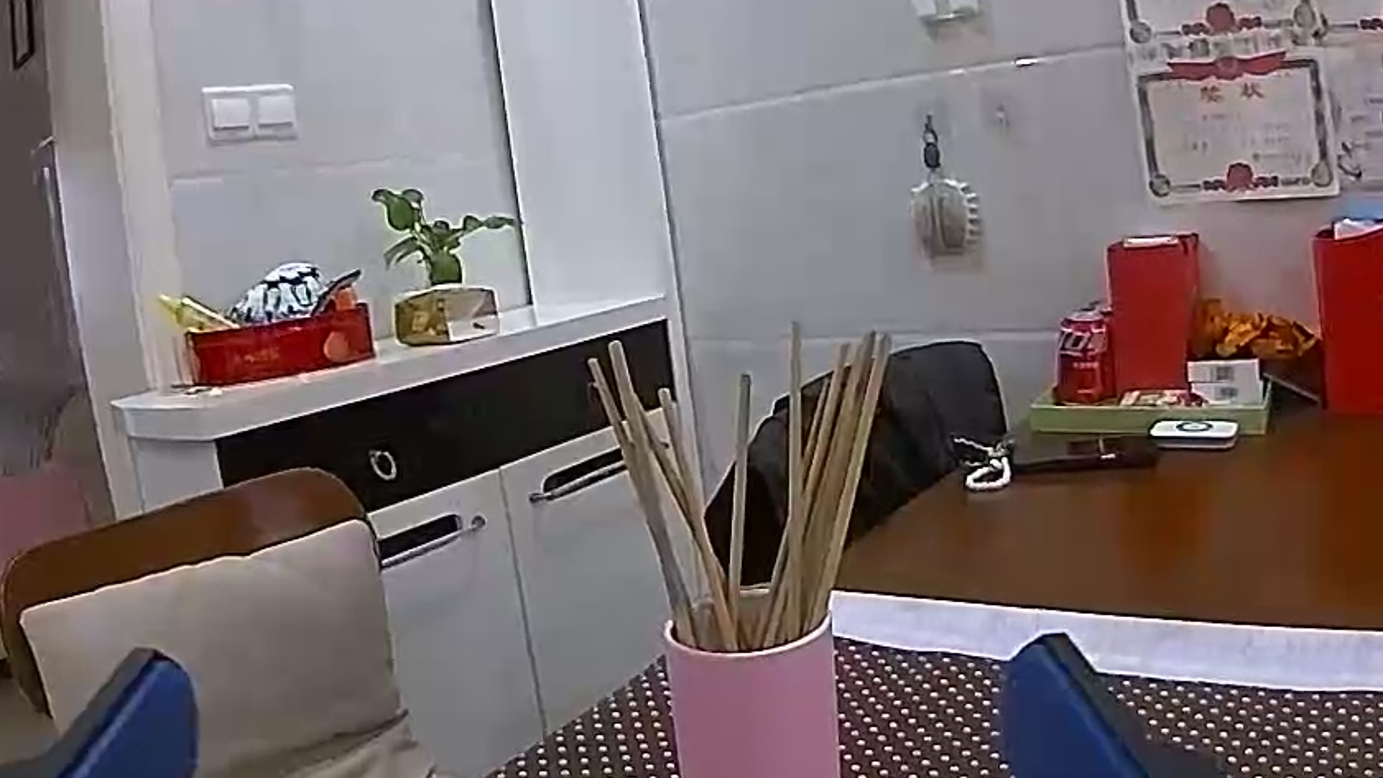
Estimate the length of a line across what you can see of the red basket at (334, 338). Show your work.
Real size ≈ 26.6 cm
Edge pixels: (191, 363), (373, 331)
Apparent size = √((373 − 191)² + (363 − 331)²) = 185 px
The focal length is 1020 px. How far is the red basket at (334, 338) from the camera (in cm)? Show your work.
Distance from the camera = focal length × real size / apparent size = 1020 × 26.6 / 185 = 146.7 cm
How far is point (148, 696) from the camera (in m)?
0.099
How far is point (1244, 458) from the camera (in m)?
0.890
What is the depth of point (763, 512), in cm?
98.4
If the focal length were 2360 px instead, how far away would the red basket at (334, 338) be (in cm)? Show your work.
Distance from the camera = focal length × real size / apparent size = 2360 × 26.6 / 185 = 339.3 cm
